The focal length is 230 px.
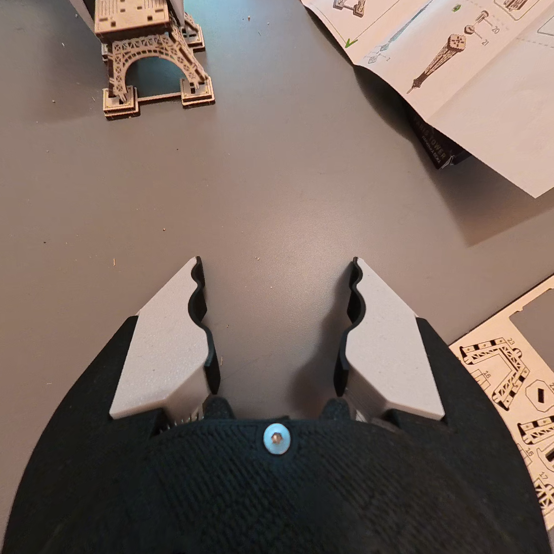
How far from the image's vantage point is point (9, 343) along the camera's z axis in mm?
138

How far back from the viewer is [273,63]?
0.195 metres

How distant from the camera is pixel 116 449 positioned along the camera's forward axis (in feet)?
0.168

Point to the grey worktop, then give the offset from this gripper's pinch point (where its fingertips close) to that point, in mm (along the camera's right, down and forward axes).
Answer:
(269,185), offset (-5, -51, 14)

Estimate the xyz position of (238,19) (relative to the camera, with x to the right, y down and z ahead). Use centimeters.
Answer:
(-3.4, -23.1, 20.8)

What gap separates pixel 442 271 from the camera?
151 millimetres

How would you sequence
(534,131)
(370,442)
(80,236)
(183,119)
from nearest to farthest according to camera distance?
1. (370,442)
2. (534,131)
3. (80,236)
4. (183,119)

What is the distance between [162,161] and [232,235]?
0.263ft

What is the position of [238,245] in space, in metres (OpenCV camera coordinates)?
(-0.026, -0.021, 0.155)

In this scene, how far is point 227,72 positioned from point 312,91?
0.237ft

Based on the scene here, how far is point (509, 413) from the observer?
5.02 inches

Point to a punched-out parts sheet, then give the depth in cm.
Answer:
[509,389], 13.1 cm

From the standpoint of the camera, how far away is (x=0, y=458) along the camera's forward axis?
0.404 feet

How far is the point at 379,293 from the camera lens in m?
0.098

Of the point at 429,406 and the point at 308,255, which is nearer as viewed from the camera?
the point at 429,406

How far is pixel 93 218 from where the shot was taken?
15.9cm

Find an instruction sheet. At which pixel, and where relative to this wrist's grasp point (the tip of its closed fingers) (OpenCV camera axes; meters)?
(494, 99), offset (0.129, -0.091, -0.015)

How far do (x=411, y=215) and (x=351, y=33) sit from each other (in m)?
0.167

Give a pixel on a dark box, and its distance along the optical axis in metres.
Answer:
(431, 144), 0.167 metres

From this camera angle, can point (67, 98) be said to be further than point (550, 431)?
Yes

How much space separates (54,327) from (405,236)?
229mm
